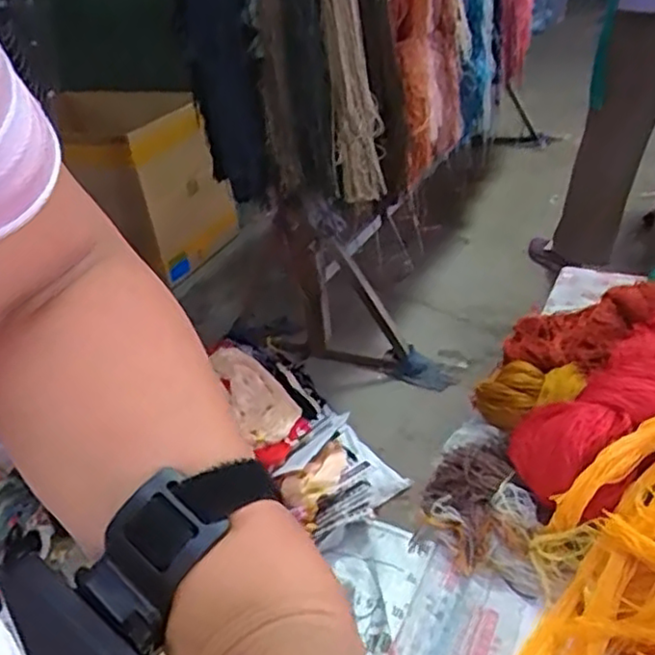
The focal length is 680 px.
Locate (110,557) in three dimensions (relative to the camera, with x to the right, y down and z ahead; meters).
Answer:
(-0.080, 0.085, 0.256)

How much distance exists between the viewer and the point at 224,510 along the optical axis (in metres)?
0.25

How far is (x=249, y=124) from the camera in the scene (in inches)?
57.90

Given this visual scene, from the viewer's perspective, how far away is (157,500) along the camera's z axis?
25.3 centimetres

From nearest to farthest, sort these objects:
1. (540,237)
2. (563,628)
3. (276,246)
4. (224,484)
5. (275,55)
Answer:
1. (224,484)
2. (563,628)
3. (275,55)
4. (276,246)
5. (540,237)

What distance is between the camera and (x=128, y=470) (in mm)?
267

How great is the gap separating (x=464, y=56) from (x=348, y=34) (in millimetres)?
487

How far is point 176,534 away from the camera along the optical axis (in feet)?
0.81

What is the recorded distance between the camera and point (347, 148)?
132.7 cm

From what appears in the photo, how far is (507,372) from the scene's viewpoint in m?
0.65

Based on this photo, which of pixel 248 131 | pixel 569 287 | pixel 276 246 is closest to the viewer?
pixel 569 287

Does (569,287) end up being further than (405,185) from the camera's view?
No

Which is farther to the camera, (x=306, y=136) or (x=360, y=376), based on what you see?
(x=360, y=376)

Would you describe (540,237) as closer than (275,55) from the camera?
No

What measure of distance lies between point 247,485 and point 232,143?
1.35 meters

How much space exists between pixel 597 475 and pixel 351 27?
3.201 ft

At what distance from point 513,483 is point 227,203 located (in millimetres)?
1714

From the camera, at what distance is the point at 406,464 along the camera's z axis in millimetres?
1581

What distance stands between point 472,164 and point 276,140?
75.0 cm

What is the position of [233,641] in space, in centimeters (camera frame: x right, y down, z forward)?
(-3.1, 10.2, 22.6)

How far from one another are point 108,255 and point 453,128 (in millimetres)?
1428

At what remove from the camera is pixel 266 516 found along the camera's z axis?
0.845 feet

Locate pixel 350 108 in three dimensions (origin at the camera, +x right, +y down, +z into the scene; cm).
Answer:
(4.3, -42.0, 127.9)
